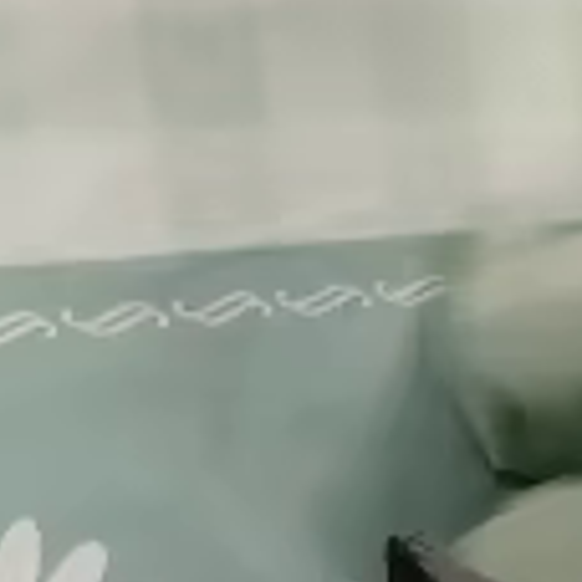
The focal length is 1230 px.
the point at column 2, row 303 camera depth (cm):
35.2
the point at column 176, row 196 camera depth (cm):
38.0
viewer distance to the point at column 12, row 99 (cm):
36.3
line length the point at column 130, row 543 to the point at column 12, row 99 (cm):
13.6
distance from the point at column 2, row 303 to the point at column 176, row 196 (cm):
6.5
the point at column 303, row 426 depth from viewpoint (cm):
38.4
